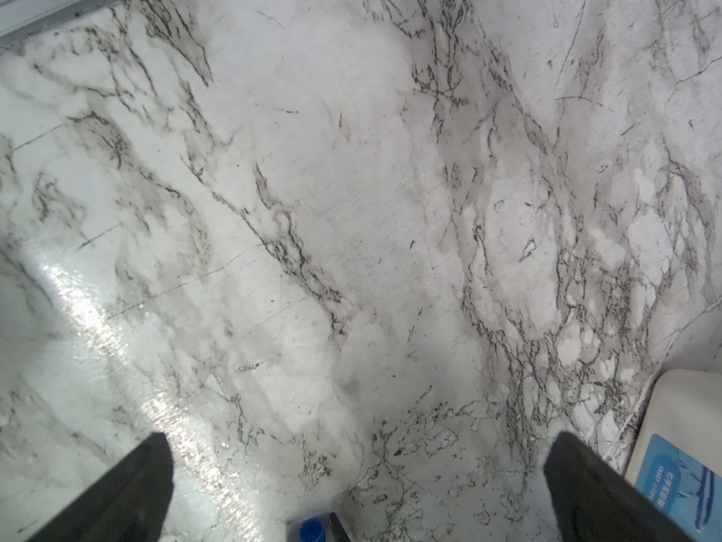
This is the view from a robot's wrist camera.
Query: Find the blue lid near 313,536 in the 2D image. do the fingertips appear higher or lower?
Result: higher
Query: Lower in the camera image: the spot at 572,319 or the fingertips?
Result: the fingertips
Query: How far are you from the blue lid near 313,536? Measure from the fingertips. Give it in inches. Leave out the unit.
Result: 6.9
